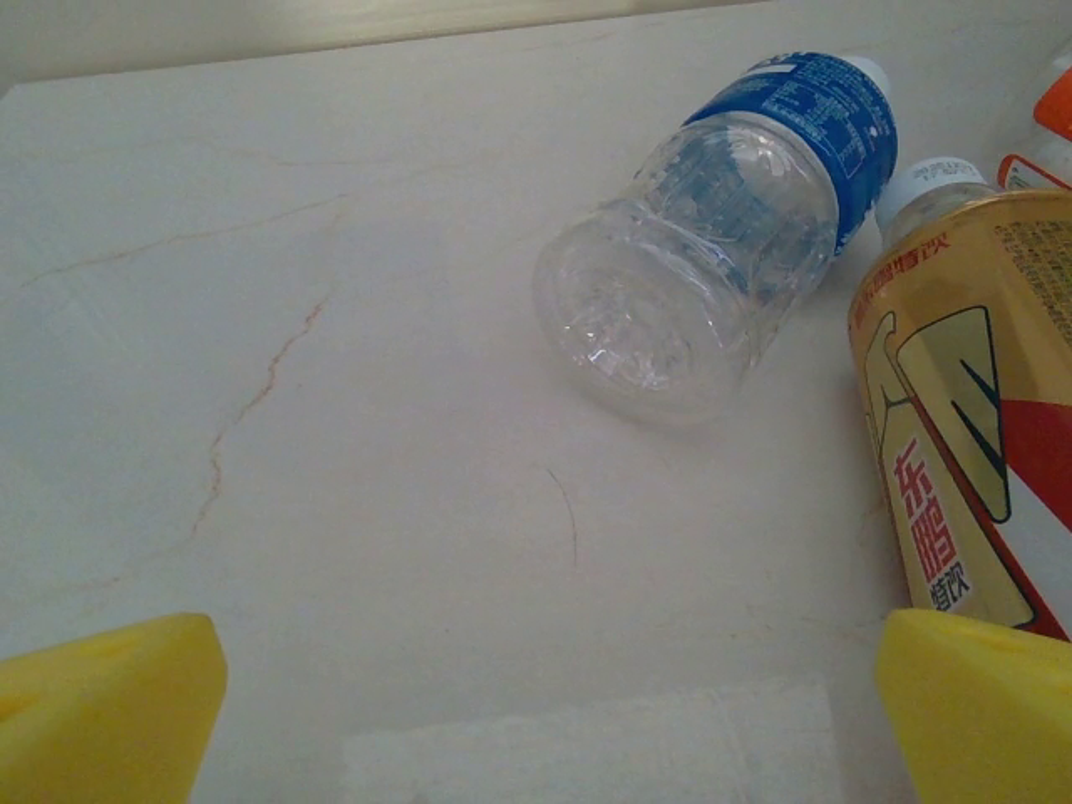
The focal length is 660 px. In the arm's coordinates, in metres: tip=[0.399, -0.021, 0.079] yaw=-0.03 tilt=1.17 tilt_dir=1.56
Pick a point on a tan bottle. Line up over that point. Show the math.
Tan bottle: at (963, 453)
Spot straight below the gripper: (563, 756)
Gap right in the picture ≈ 0.080 m
Gap up in the picture ≈ 0.039 m
Picture right, in the arm's axes = (cos(yaw), sin(yaw)) = (cos(-0.03), sin(-0.03)) = (1.000, -0.030)
Picture up, in the arm's axes = (-sin(yaw), cos(yaw)) = (0.030, 1.000)
Move = gap right × picture right + gap up × picture up = 0.080 × (1.000, -0.030) + 0.039 × (0.030, 1.000) = (0.081, 0.037) m
New position = tip + move = (0.399, -0.021) + (0.081, 0.037) = (0.480, 0.016) m
Distance to move = √(0.081² + 0.037²) = 0.089 m
Lined up before moving (within 0.02 m)? 0.089 ≥ 0.02, so no
